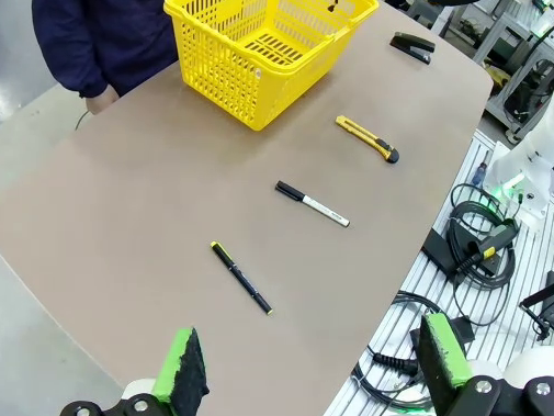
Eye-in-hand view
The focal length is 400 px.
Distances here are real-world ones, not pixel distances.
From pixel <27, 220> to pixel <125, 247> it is 171 millimetres.
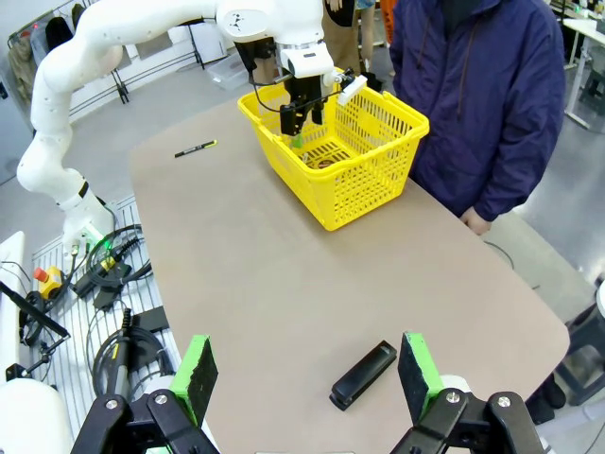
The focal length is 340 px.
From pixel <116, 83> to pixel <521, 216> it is 4263 millimetres.
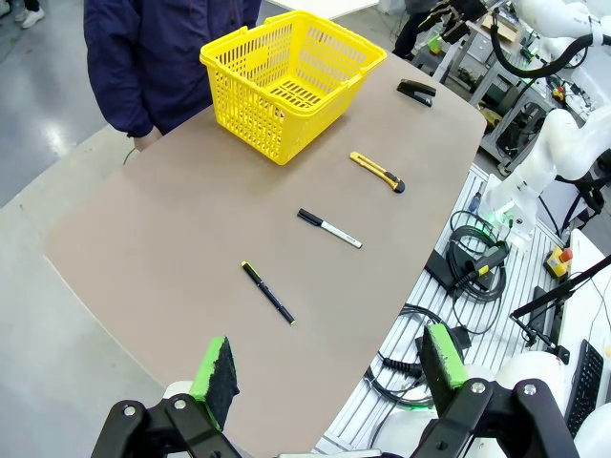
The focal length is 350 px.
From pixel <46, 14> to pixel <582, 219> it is 5229 millimetres.
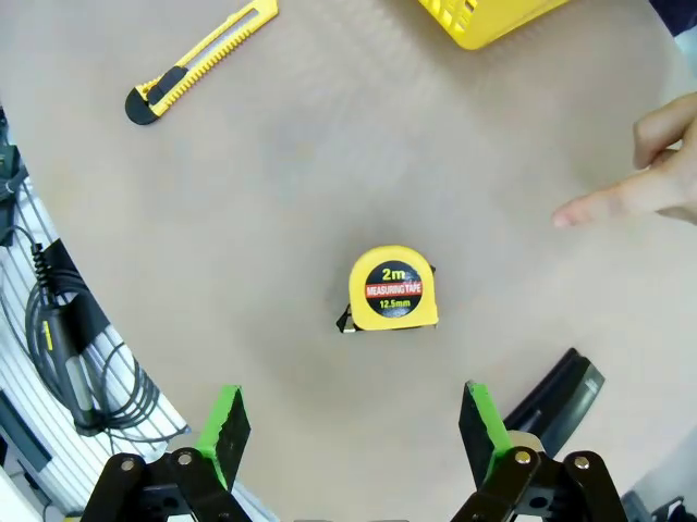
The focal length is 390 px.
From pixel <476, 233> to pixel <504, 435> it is 201 millimetres.
